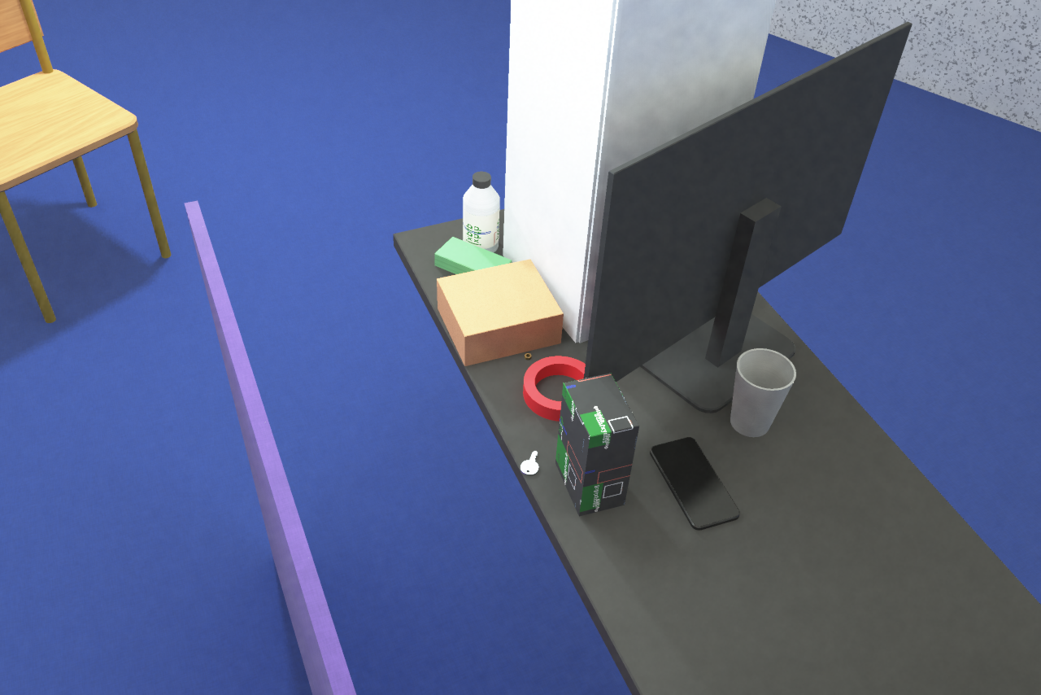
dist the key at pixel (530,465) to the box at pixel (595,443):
0.17 meters
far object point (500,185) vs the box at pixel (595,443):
point (500,185)
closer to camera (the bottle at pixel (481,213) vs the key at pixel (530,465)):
the key
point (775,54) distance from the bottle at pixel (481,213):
2.80 meters
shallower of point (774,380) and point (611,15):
point (611,15)
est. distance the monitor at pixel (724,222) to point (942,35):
2.90 meters
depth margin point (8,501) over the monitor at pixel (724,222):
0.97 meters
